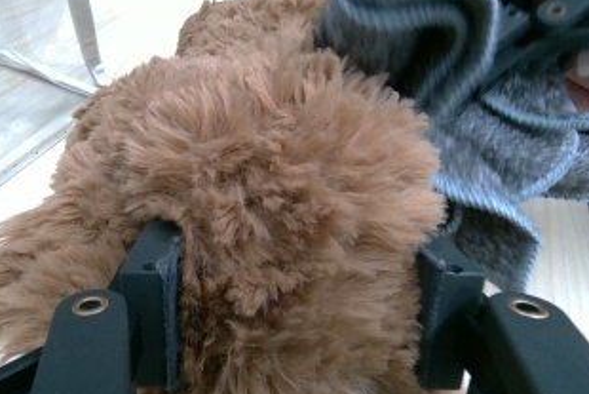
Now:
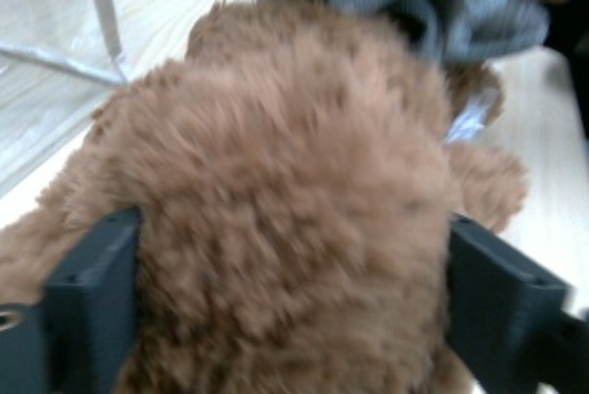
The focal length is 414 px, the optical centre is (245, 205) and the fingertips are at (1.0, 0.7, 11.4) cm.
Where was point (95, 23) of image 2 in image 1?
[71, 30]
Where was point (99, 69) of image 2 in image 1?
[75, 80]
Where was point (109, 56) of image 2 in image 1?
[85, 67]
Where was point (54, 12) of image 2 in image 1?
[24, 13]
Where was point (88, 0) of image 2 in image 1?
[62, 5]
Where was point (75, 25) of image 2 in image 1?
[47, 30]
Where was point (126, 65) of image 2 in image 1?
[104, 78]
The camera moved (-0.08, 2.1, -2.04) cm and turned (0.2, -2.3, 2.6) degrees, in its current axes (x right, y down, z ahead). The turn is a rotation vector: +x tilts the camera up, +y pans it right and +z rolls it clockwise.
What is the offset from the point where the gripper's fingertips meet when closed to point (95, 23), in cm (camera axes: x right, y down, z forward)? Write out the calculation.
In image 1: (71, 30)
Lens distortion: small
Corrected for the turn = (71, 30) rotated by (-0.2, 2.3, -2.6) degrees = (83, 42)
Disparity in y = 42 - 23 = 19 px
Pixels from centre = 42 - 205 = -163 px
Depth = (focal length * move down - pixels from centre * move ahead) / disparity = (414 * 2.1 - (-163) * (-2.04)) / 19 = (869.4 - 332.52) / 19 = 536.88 / 19 = 28.3 cm
Right of the camera = (x - centre x) * depth / focal length = (95 - 245) * 28.3 / 414 = -10.3 cm
Down from the camera = (y - centre y) * depth / focal length = (23 - 205) * 28.3 / 414 = -12.4 cm
From the fingertips = (right, down, depth) - fingertips = (-10.3, -12.4, 28.3) - (1.0, 0.7, 11.4) = (-11.3, -13.1, 16.9) cm
Between the fingers? no
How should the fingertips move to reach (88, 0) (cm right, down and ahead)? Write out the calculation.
In image 1: (62, 5)
Lens distortion: small
Corrected for the turn = (62, 5) rotated by (-0.2, 2.3, -2.6) degrees = (73, 18)
Disparity in y = 18 - 0 = 18 px
Pixels from centre = 18 - 205 = -187 px
Depth = (focal length * move down - pixels from centre * move ahead) / disparity = (414 * 2.1 - (-187) * (-2.04)) / 18 = (869.4 - 381.48) / 18 = 487.92 / 18 = 27.1 cm
Right of the camera = (x - centre x) * depth / focal length = (88 - 245) * 27.1 / 414 = -10.3 cm
Down from the camera = (y - centre y) * depth / focal length = (0 - 205) * 27.1 / 414 = -13.4 cm
From the fingertips = (right, down, depth) - fingertips = (-10.3, -13.4, 27.1) - (1.0, 0.7, 11.4) = (-11.3, -14.1, 15.7) cm
Between the fingers? no
